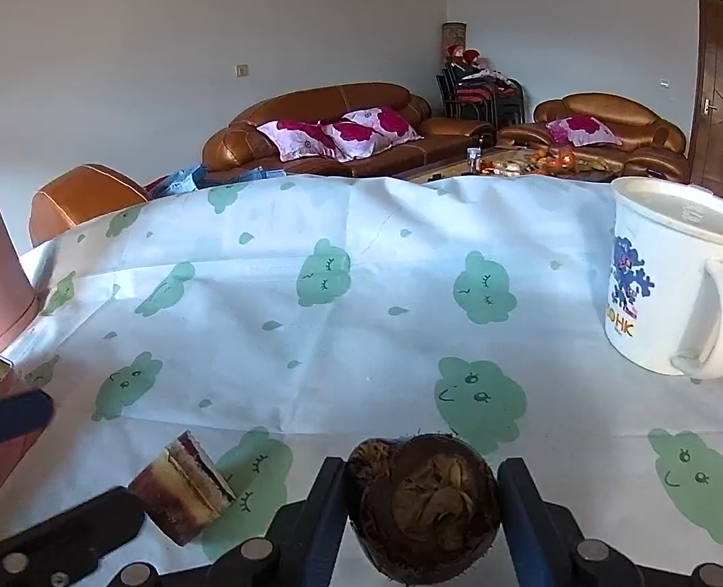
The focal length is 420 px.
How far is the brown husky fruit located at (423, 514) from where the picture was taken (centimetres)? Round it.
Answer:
I'd say 9 cm.
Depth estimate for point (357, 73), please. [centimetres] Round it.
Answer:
330 cm.
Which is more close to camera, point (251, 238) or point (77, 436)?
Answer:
That's point (77, 436).
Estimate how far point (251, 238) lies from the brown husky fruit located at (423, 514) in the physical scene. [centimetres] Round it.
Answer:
Best guess: 31 cm.
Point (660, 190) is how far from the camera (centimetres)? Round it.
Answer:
It's 21 cm away.
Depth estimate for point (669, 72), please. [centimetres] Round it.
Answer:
The camera is 265 cm from point (669, 72).
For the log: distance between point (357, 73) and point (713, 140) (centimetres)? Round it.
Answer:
Somewhere around 322 cm.
